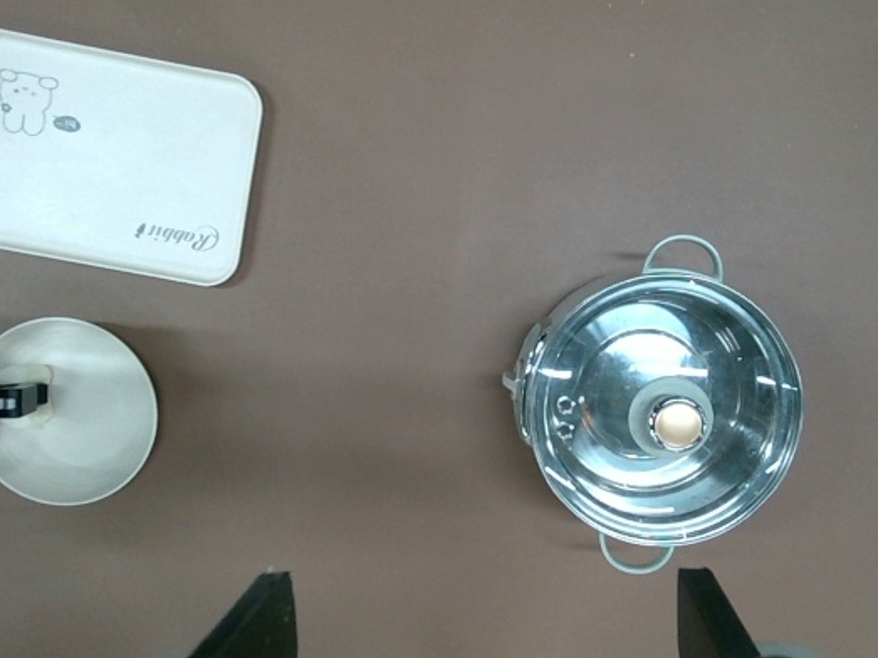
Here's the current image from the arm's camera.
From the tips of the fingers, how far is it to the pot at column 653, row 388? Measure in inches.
15.5 inches
